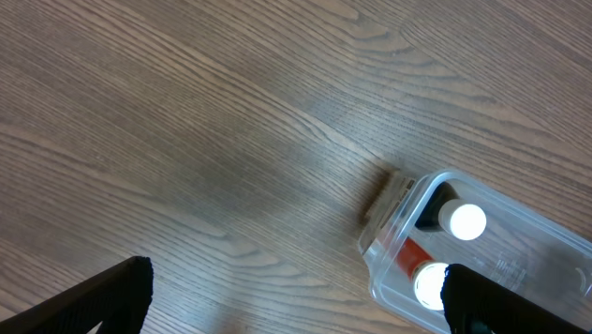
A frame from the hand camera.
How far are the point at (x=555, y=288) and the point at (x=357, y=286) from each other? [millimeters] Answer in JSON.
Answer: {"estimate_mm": 255}
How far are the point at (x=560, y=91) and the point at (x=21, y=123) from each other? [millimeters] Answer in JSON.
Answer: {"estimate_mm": 600}
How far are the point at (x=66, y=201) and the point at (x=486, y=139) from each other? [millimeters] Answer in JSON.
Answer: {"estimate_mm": 479}
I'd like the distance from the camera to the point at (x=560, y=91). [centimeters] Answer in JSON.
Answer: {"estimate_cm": 34.9}
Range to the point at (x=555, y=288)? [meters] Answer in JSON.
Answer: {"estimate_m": 0.378}
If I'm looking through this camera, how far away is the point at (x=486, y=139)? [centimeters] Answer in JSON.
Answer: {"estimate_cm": 35.1}
